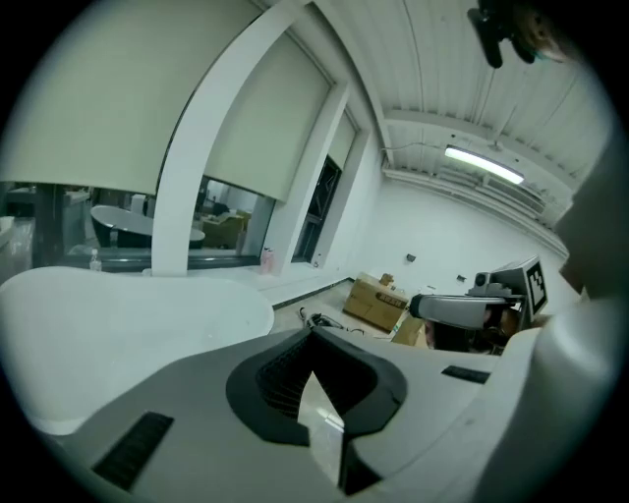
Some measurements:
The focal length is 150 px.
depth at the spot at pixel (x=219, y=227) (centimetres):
114.4
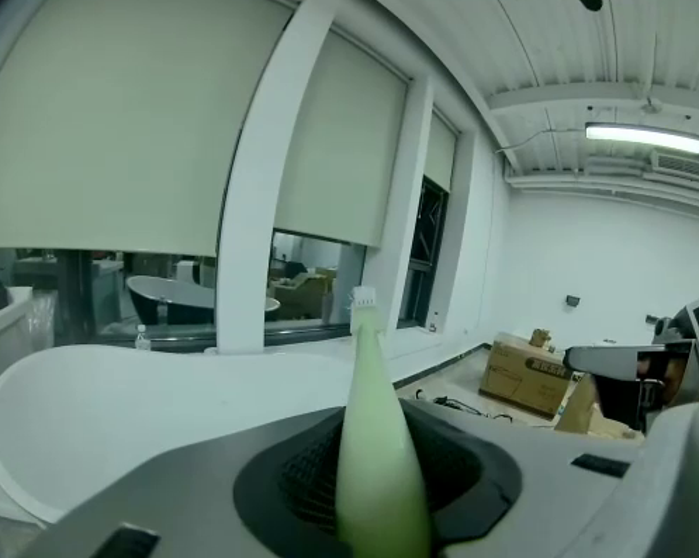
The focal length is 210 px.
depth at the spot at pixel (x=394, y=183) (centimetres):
144.7
